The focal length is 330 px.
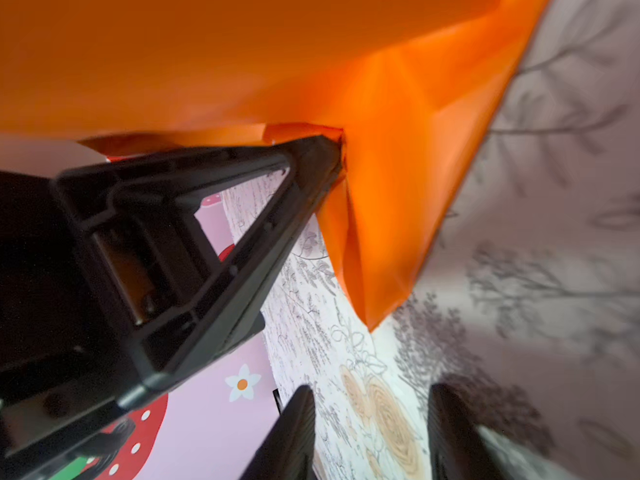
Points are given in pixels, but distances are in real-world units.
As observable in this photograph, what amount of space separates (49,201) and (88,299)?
0.095ft

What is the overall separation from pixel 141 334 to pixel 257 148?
59mm

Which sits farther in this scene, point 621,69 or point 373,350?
point 373,350

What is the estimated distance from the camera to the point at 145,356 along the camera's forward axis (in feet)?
0.320

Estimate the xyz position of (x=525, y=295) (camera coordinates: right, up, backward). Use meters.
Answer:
(0.038, -0.010, -0.055)

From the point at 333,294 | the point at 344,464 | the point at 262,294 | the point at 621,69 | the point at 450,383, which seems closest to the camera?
the point at 621,69

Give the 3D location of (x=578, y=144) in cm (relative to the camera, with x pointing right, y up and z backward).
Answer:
(3.6, 1.2, -3.9)

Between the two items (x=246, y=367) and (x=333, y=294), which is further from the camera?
(x=246, y=367)

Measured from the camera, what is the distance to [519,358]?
0.201ft

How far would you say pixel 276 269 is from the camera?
0.382ft

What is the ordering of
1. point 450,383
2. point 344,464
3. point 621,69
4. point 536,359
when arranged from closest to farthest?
point 621,69 < point 536,359 < point 450,383 < point 344,464

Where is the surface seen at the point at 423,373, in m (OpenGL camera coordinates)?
(0.033, -0.038, -0.100)

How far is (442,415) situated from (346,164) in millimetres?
71

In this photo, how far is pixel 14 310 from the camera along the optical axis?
93 millimetres

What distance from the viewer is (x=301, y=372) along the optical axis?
0.323 m

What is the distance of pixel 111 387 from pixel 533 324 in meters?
0.106

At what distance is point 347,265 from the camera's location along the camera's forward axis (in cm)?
11.1

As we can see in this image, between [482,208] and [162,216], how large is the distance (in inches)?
4.10

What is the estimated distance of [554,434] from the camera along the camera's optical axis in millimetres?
58

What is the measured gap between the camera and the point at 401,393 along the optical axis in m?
0.120

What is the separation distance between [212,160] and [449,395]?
0.096m

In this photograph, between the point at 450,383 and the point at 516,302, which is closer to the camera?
the point at 516,302

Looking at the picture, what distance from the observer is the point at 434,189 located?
6.7cm
